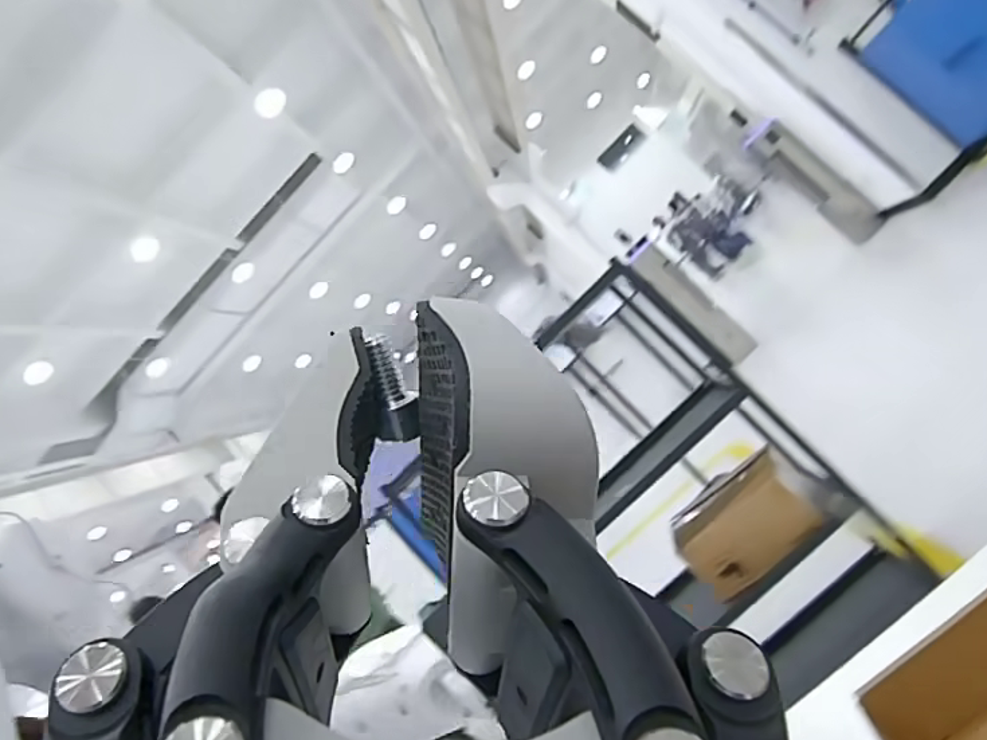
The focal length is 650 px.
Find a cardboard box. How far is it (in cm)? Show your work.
Location: (747, 521)
Opposite edges: (691, 570), (787, 485)
Apparent span = √((787 - 691)² + (570 - 485)²) = 128 px
Physical span ≈ 26.9 cm
Distance from the camera = focal length · physical span / apparent span = 650 · 26.9 / 128 = 136.6 cm
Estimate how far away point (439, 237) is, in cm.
535.8
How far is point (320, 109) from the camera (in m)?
3.863
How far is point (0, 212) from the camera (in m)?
2.844
